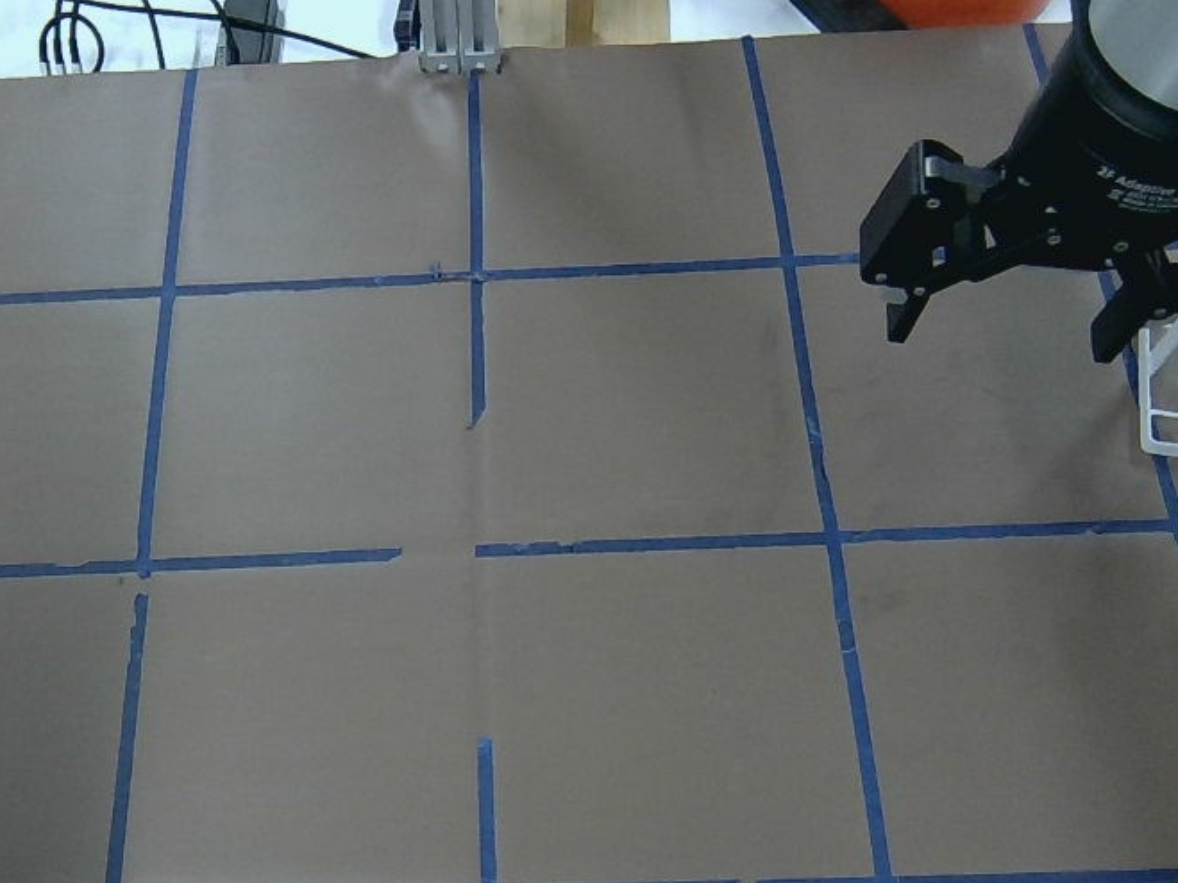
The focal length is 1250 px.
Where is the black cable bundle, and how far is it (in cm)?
(240, 4), 121.5 cm
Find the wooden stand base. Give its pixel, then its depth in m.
(580, 6), 1.139 m
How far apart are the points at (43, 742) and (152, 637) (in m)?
0.10
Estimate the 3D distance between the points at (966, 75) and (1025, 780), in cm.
59.9
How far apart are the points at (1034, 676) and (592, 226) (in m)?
0.47
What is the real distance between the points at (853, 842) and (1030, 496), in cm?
28.6
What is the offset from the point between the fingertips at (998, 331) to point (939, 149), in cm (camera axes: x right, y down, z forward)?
-6.1, -5.3, -8.8
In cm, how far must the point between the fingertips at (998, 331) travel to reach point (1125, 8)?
19.6
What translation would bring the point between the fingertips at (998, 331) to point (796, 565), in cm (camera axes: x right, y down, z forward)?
-1.0, 10.5, 29.8
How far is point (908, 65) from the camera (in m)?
1.04
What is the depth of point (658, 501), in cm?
89.4
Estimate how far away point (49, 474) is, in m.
0.94
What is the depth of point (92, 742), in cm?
84.0
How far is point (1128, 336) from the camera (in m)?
0.54
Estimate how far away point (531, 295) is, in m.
0.97
